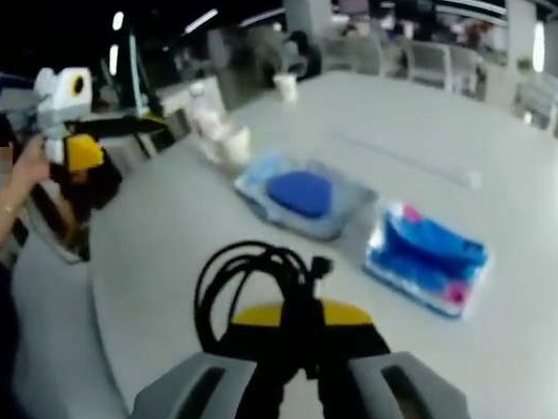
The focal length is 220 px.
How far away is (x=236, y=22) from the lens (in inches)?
147.21

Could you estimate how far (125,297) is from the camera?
261 mm

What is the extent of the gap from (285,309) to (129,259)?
1.122ft

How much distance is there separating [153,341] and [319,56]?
324.7cm

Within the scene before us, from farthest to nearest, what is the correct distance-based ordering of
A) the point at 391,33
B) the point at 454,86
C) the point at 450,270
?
1. the point at 391,33
2. the point at 454,86
3. the point at 450,270

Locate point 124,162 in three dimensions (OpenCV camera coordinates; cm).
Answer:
(-120.3, -34.8, 139.3)

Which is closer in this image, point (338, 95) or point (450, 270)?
point (450, 270)

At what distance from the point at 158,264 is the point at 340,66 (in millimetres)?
2734

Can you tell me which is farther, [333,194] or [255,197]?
[255,197]

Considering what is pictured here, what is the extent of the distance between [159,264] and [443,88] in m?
2.293

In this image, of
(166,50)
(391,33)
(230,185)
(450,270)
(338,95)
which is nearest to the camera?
(450,270)

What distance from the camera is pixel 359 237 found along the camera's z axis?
256mm

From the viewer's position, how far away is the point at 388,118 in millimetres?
466

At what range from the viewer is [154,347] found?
20.2cm

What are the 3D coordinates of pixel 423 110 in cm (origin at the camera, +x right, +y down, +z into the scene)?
(38.9, -27.0, 47.2)

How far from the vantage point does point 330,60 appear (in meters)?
2.243

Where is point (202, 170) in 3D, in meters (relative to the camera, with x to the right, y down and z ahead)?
(-0.165, -0.082, 0.457)

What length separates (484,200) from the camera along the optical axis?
0.769 ft

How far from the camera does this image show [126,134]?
235 mm

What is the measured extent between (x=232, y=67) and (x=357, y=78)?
15.511 feet

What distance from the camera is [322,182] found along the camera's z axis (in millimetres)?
321

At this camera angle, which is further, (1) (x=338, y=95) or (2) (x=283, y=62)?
(2) (x=283, y=62)

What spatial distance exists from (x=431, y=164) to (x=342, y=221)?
0.698ft
